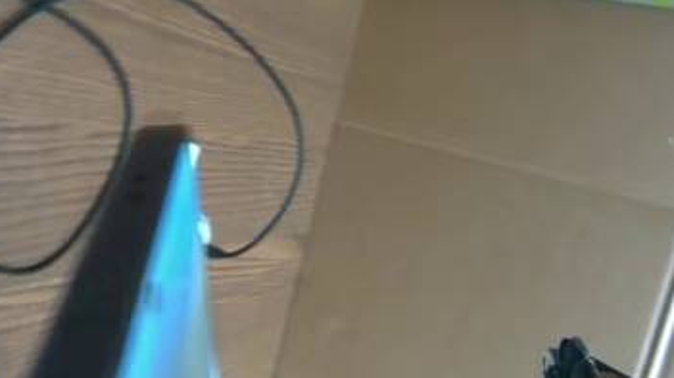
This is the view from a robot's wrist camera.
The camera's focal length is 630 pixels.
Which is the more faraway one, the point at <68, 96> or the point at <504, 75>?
The point at <504, 75>
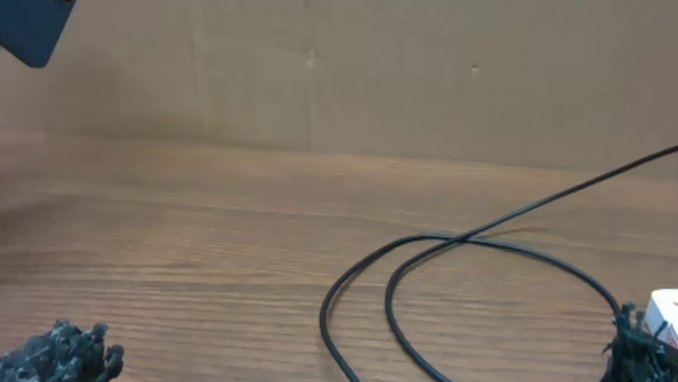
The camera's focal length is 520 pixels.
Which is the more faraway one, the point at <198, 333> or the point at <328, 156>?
The point at <328, 156>
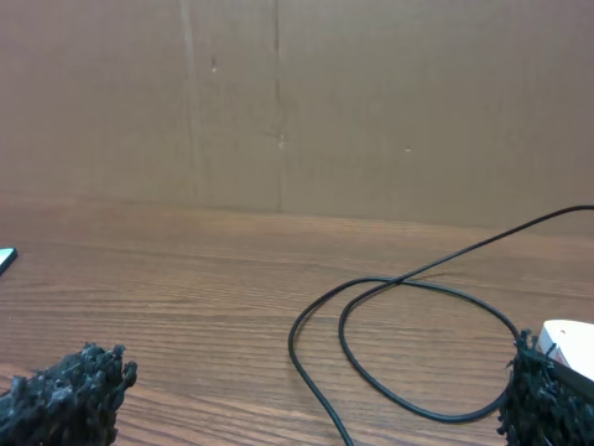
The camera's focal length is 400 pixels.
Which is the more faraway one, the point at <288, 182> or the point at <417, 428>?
The point at <288, 182>
